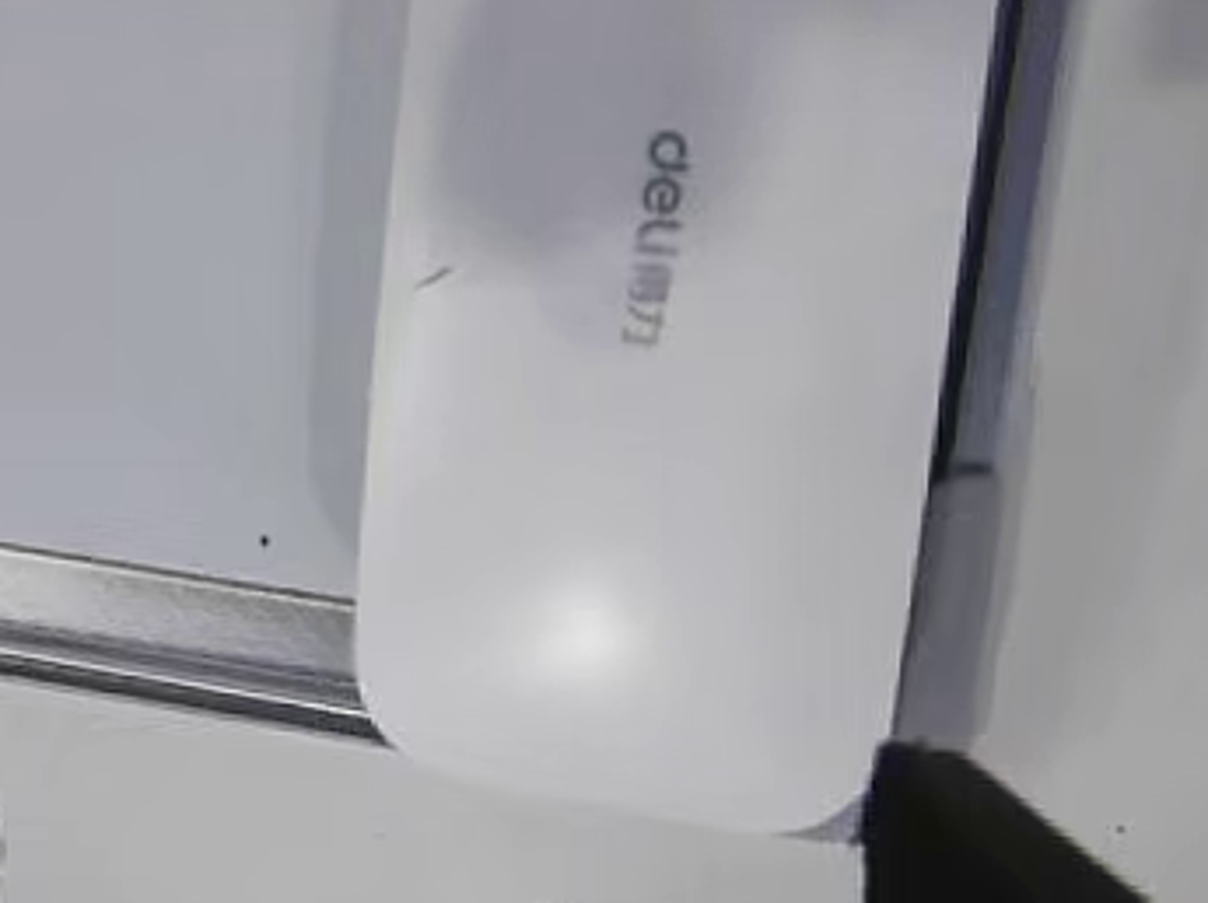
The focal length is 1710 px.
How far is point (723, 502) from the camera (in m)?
0.185
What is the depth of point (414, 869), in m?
0.246
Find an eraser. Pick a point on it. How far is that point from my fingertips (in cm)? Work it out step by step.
Where the fingertips would meet: pixel (418, 863), depth ≈ 12.1 cm
Eraser: pixel (691, 253), depth ≈ 18.3 cm
Forward = object depth − fingertip depth = 18.3 − 12.1 = 6.2 cm
Right of the fingertips ≈ 2.8 cm
Down from the fingertips ≈ -5.2 cm
Straight-line distance = √(forward² + right² + down²) = √(6.2² + 2.8² + (-5.2)²) = 8.6 cm
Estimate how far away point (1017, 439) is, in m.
0.218
